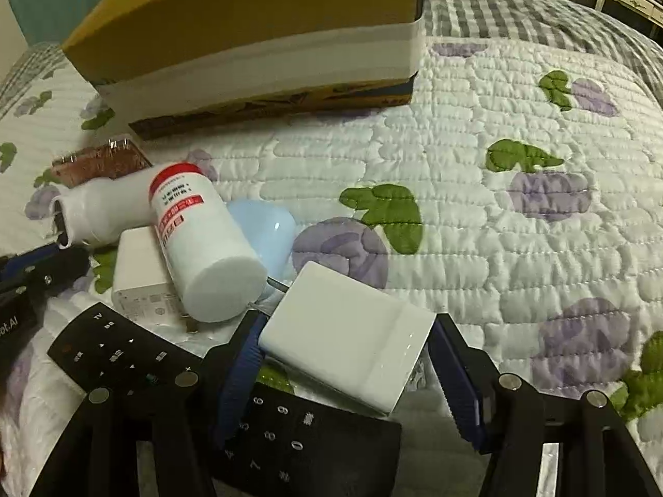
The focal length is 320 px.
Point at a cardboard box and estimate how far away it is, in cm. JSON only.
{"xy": [292, 9], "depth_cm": 12.4}
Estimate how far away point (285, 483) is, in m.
0.079
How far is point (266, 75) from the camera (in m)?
0.166
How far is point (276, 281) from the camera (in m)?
0.137
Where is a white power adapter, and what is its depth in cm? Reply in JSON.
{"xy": [356, 339], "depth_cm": 10.2}
